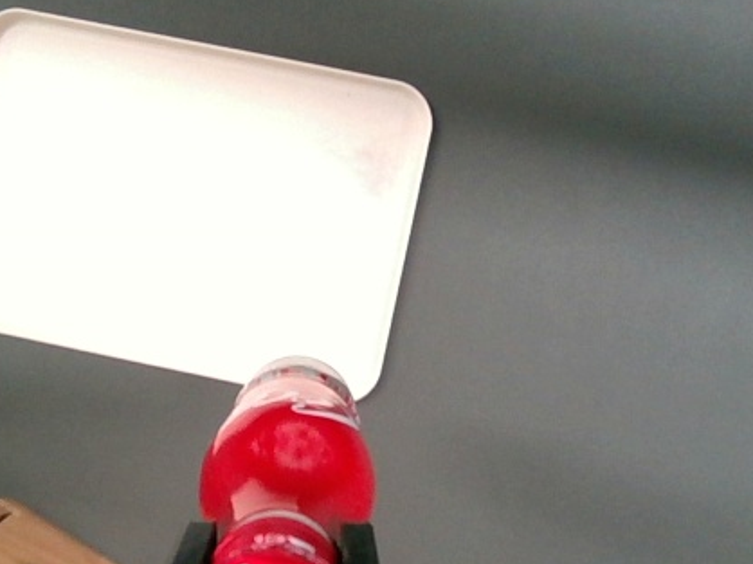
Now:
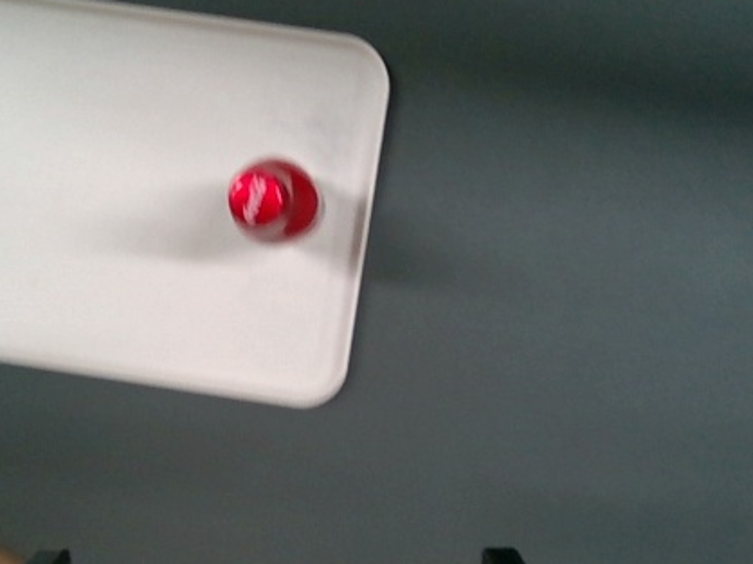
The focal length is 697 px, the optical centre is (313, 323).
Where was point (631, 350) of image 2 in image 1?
[635, 371]
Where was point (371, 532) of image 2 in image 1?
[394, 524]
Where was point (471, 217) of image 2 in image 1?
[498, 244]
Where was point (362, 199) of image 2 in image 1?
[403, 222]
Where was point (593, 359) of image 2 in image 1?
[601, 377]
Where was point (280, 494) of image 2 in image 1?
hidden
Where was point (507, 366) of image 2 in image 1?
[523, 379]
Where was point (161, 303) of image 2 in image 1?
[217, 305]
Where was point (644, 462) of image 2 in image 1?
[643, 473]
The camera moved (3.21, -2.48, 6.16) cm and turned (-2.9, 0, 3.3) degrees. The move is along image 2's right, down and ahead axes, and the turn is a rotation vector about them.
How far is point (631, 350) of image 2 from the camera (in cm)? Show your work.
Match in image 1: (635, 371)
Lens distortion: small
With the camera's turn undone = (635, 371) rotated by (2.9, 0, -3.3) degrees = (636, 317)
Disparity in y = 317 - 350 = -33 px
Pixels from centre = 317 - 323 = -6 px
Depth = (focal length * move down - pixels from centre * move ahead) / disparity = (697 * (-2.48) - (-6) * 6.16) / (-33) = (-1728.56 - (-36.96)) / (-33) = -1691.6 / (-33) = 51.3 cm
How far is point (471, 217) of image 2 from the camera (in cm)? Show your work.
Match in image 1: (498, 244)
Lens distortion: small
With the camera's turn undone = (498, 244) rotated by (2.9, 0, -3.3) degrees = (493, 197)
Disparity in x = 493 - 471 = 22 px
Pixels from centre = 493 - 313 = 180 px
Depth = (focal length * move right - pixels from centre * move ahead) / disparity = (697 * 3.21 - 180 * 6.16) / 22 = (2237.37 - 1108.8) / 22 = 1128.57 / 22 = 51.3 cm
